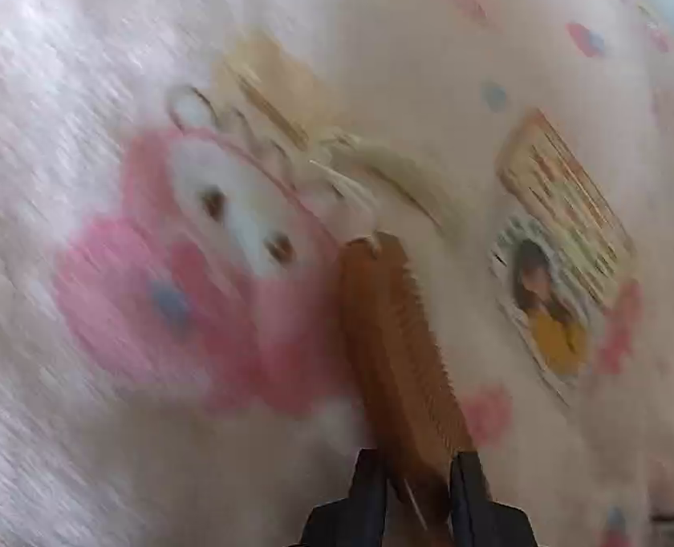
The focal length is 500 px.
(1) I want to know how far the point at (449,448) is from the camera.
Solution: 11.2cm.
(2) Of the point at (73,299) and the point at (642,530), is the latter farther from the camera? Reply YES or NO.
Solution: YES.
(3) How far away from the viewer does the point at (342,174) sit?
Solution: 13.3cm.
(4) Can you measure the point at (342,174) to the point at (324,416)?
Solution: 6.4cm.
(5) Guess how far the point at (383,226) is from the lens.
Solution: 13.9cm.
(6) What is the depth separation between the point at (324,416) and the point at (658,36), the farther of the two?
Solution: 43.5cm.
